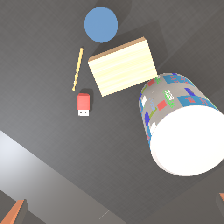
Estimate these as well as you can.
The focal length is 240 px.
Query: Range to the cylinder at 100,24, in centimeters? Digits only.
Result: 24.7
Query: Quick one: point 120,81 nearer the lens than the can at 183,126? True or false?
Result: false
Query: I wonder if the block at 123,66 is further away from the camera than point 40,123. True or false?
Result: false
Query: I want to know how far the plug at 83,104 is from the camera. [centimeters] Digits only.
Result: 30.2
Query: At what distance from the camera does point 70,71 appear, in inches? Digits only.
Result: 11.6
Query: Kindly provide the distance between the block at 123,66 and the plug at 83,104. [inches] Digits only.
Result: 2.8
